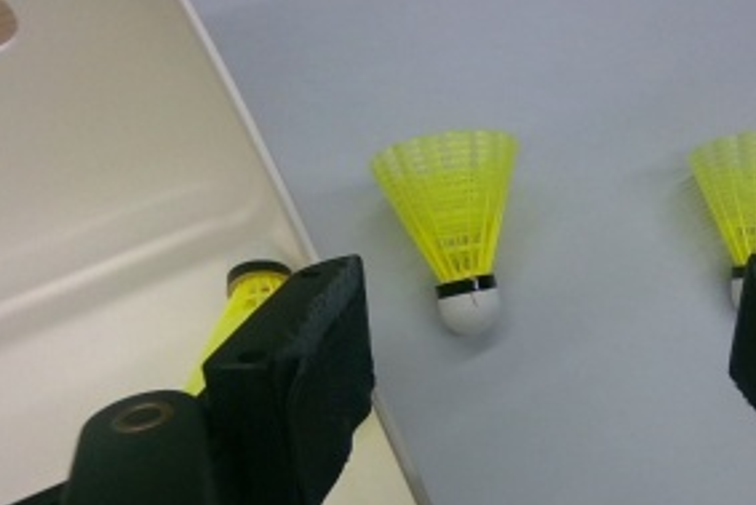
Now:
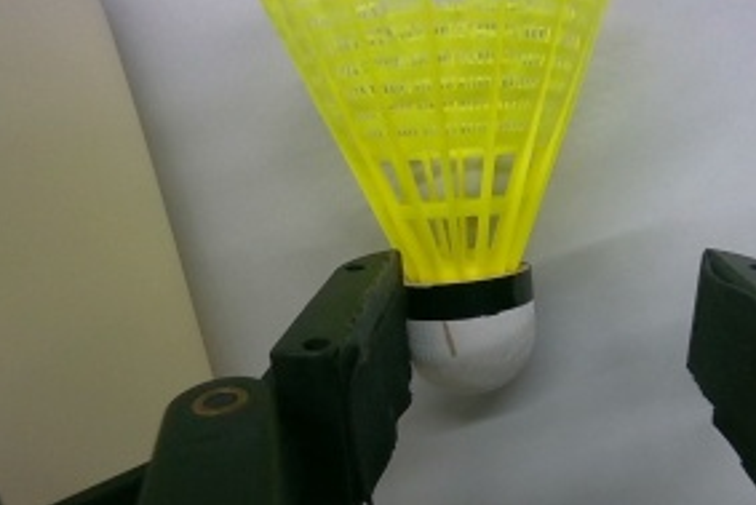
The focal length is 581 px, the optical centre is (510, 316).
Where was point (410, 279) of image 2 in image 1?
[441, 279]
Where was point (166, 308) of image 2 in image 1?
hidden
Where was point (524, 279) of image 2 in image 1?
[492, 277]
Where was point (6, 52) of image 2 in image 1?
[207, 216]
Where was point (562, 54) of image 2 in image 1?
[497, 186]
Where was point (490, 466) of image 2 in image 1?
[490, 372]
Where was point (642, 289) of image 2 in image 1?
[541, 282]
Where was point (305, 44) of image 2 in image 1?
[405, 190]
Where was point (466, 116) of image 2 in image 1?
[466, 210]
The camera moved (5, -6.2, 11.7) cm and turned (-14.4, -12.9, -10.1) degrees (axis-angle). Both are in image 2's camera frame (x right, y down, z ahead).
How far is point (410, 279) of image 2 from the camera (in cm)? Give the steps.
Same point in image 1: (441, 279)
Lens distortion: small
With the camera's turn undone = (441, 279) rotated by (14.4, 12.9, 10.1) degrees = (594, 126)
Parallax in x = 594 - 410 = 184 px
Pixels from centre = 594 - 510 = 84 px
Depth = (focal length * move right - pixels from centre * move ahead) / parallax = (581 * 5 - 84 * 11.7) / 184 = (2905 - 982.8) / 184 = 1922.2 / 184 = 10.4 cm
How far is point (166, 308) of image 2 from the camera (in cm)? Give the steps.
Same point in image 1: hidden, so can't triangulate
Estimated depth ~ 12.3 cm
